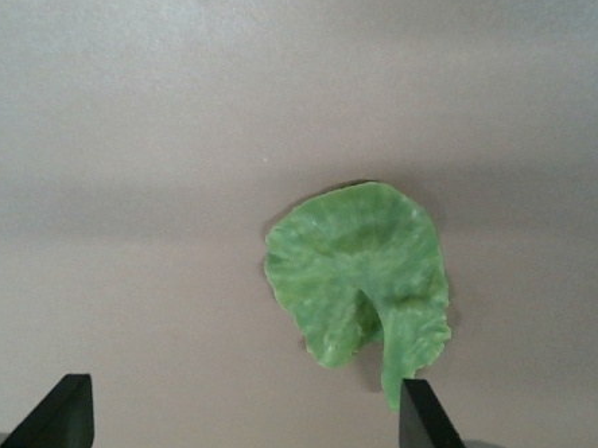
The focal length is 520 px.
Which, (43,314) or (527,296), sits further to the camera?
(43,314)

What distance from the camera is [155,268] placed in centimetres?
31.8

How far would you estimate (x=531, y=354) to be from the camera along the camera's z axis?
0.32 meters

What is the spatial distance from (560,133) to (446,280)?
0.10 metres

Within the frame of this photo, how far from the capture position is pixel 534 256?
0.30 metres

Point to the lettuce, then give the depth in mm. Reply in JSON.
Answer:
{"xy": [360, 273], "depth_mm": 302}

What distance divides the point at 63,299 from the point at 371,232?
201mm

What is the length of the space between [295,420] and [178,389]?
0.269 ft

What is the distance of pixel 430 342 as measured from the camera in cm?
30.9

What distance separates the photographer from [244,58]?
0.875 ft

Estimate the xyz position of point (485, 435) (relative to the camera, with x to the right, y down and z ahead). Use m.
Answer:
(0.122, 0.138, 0.348)

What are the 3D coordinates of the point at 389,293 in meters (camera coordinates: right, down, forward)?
(0.052, 0.040, 0.301)

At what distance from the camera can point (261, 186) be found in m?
0.29

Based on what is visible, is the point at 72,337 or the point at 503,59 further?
the point at 72,337

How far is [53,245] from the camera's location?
0.32m

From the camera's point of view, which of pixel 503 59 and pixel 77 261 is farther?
pixel 77 261

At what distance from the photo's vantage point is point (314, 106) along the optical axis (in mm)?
274

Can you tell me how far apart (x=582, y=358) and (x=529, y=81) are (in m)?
0.17
